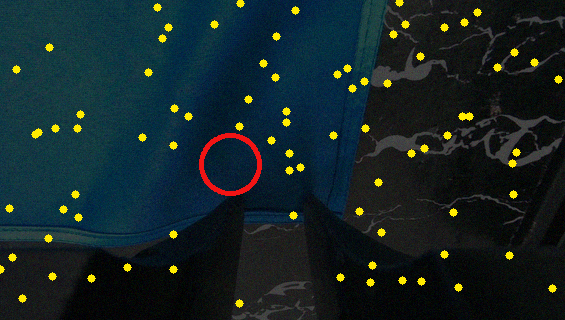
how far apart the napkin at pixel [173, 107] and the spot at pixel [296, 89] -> 5.2 centimetres.
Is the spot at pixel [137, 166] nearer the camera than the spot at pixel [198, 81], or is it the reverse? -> The spot at pixel [198, 81].
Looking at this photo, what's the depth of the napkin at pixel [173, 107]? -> 12.2 centimetres.
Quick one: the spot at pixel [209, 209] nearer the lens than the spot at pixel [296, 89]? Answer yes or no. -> No.
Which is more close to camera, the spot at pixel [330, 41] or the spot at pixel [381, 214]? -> The spot at pixel [330, 41].
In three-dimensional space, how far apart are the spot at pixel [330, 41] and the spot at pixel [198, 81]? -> 5.4 centimetres.
